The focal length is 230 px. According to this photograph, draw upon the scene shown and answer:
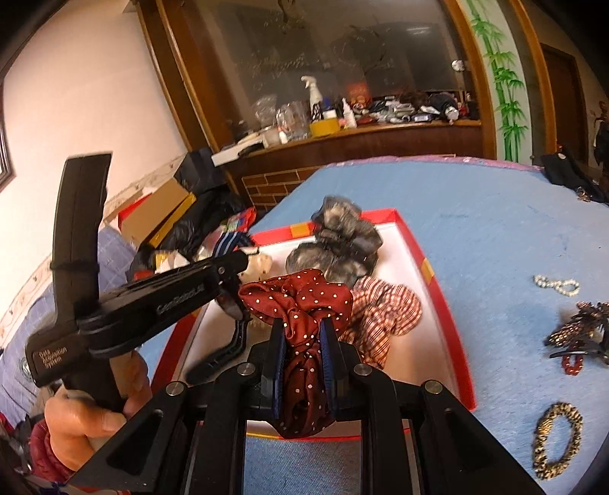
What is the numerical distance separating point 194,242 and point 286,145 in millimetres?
557

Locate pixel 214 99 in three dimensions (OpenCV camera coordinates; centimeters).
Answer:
(-47.1, -89.0, 98.3)

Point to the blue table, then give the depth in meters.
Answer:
(495,213), 0.259 meters

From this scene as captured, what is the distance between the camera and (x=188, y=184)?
1.183m

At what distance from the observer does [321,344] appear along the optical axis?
0.307ft

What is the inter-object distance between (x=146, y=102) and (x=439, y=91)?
1.677 meters

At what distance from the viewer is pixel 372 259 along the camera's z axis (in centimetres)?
22.3

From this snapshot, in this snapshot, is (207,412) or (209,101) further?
(209,101)

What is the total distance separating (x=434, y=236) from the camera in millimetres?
267

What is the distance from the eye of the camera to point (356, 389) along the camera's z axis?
68 mm

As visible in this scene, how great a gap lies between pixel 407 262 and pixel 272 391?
219 millimetres

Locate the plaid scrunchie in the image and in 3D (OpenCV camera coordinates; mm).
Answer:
(385, 316), at (65, 41, 169)

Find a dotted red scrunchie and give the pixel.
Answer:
(300, 300)

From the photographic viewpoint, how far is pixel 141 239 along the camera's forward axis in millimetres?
820

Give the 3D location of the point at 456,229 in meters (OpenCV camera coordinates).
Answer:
(0.210, -0.045, 0.262)

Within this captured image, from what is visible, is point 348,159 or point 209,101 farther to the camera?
point 209,101

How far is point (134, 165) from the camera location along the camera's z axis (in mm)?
1117

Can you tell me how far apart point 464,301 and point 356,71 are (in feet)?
2.934

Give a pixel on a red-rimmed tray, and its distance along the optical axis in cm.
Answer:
(437, 289), 17.4 cm

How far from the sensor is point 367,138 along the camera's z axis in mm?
666

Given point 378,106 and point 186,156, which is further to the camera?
point 186,156
